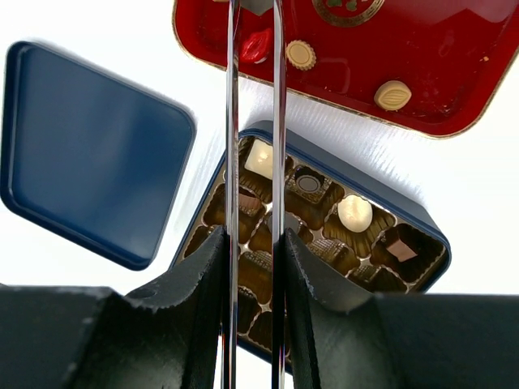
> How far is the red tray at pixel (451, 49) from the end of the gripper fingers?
I'd put it at 8.0 in.
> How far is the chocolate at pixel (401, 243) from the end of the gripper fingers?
I'd put it at 5.9 in.
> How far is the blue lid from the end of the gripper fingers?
I'd put it at 9.3 in.
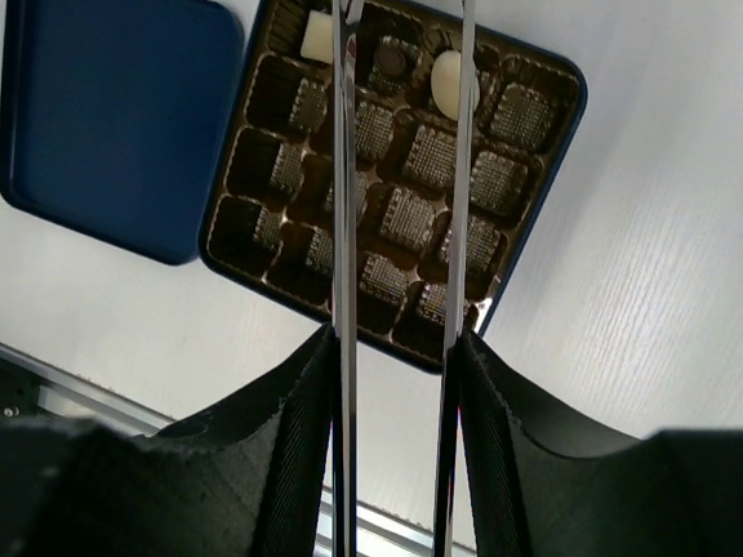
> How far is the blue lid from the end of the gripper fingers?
I'd put it at 13.3 in.
